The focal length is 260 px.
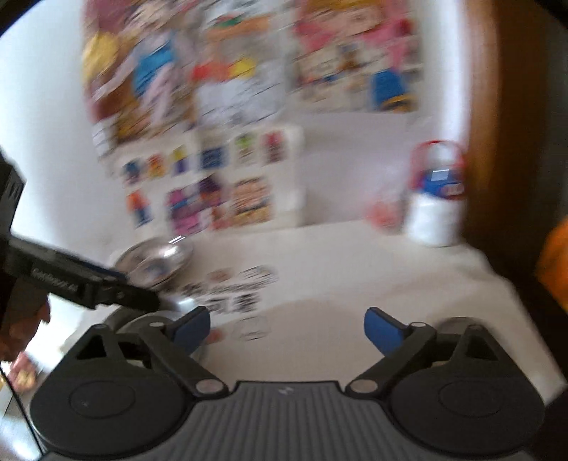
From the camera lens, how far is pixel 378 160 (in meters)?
0.500

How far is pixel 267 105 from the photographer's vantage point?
0.419m

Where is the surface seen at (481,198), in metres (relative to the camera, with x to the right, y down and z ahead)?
(0.386, -0.096, 0.414)

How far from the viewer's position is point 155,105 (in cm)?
38.4

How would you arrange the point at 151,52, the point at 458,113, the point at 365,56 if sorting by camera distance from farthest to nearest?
1. the point at 458,113
2. the point at 365,56
3. the point at 151,52

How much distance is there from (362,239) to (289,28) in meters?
0.430

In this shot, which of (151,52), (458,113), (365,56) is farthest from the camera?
(458,113)

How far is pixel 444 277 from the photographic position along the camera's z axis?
1.281 feet

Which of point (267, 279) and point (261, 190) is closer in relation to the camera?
point (267, 279)

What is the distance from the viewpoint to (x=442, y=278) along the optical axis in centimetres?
39.0

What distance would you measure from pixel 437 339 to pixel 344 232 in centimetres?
46.6

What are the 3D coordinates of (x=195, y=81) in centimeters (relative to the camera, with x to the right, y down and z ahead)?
(-16.3, -29.0, 37.5)

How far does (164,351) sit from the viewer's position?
68mm

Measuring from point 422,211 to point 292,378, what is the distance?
1.188 ft

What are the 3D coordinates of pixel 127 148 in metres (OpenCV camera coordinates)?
(-0.311, -0.191, 0.416)

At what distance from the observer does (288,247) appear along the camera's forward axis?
508 millimetres

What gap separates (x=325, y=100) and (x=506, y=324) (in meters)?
0.486

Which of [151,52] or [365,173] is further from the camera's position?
[365,173]

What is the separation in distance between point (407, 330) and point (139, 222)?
560 millimetres

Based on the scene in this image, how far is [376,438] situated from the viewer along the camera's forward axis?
0.039 metres

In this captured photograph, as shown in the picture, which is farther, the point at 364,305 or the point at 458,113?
the point at 458,113

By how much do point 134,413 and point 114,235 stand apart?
59.9cm

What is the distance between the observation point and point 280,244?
1.702ft
